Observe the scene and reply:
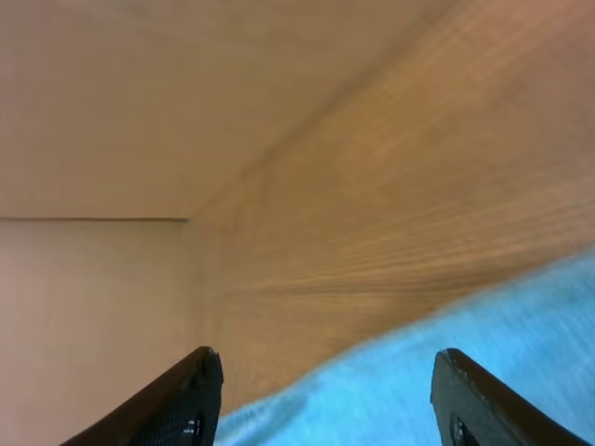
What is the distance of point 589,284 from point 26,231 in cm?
99.4

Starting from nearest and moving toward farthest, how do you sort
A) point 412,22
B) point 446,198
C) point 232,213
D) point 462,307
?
point 462,307
point 446,198
point 412,22
point 232,213

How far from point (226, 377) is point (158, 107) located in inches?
13.32

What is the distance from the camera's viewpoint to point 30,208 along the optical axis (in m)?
0.775

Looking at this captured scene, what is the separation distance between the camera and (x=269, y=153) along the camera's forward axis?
18.34 inches

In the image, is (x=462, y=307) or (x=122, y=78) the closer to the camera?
(x=462, y=307)

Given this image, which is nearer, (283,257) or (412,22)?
(412,22)

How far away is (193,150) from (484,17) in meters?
0.336

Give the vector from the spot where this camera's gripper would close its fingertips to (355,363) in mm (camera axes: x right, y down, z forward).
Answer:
(34, 63, 183)

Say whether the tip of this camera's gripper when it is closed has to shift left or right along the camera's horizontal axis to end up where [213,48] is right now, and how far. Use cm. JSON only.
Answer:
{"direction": "left", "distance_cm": 6.4}

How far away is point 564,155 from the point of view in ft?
0.538

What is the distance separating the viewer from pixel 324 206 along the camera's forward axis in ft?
1.153

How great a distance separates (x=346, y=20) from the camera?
0.245 m

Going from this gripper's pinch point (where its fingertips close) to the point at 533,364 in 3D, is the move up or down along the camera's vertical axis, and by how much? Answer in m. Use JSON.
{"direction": "down", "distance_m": 0.026}

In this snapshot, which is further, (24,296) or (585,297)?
(24,296)

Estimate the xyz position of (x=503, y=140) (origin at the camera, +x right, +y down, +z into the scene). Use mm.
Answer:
(103, -41, 193)

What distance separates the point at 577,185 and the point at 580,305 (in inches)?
1.93

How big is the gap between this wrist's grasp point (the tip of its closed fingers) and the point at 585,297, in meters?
0.119

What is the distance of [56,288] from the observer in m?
0.887

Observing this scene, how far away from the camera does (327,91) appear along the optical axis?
32.6cm

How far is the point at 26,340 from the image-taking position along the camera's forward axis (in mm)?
853

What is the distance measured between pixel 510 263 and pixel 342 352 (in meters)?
0.151

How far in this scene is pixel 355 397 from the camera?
27.2 cm

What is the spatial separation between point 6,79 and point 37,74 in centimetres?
3.0

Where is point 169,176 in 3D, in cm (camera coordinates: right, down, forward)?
(-17.4, -6.4, 56.5)

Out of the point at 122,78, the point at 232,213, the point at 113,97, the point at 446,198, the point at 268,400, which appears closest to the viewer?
the point at 446,198

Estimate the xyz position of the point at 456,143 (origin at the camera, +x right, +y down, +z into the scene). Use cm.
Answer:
(9.1, -4.5, 22.1)
